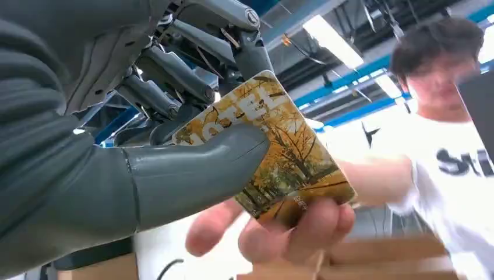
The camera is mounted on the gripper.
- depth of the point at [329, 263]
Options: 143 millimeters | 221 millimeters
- 221 millimeters
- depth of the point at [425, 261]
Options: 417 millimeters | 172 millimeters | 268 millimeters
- 172 millimeters
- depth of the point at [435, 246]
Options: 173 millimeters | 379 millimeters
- 173 millimeters
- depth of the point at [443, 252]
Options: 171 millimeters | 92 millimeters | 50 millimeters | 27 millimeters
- 171 millimeters
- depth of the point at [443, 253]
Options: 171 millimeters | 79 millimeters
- 171 millimeters
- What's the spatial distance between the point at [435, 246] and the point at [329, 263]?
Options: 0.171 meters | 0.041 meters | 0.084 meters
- 0.084 meters
